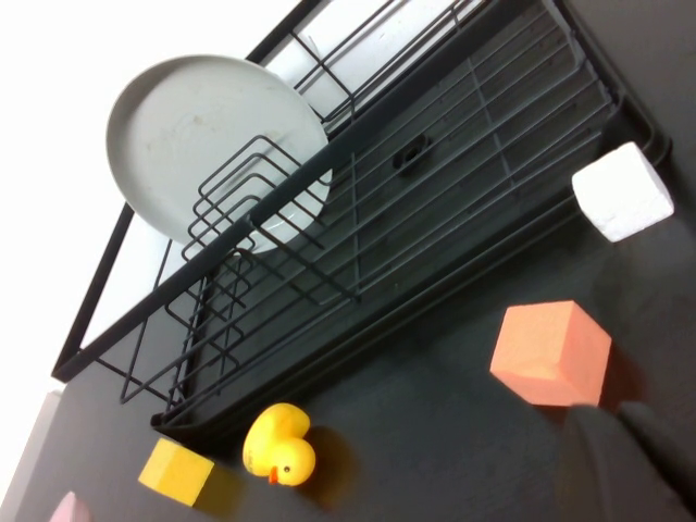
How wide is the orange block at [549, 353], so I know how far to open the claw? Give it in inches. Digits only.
2.1
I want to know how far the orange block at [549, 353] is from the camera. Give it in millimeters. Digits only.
311
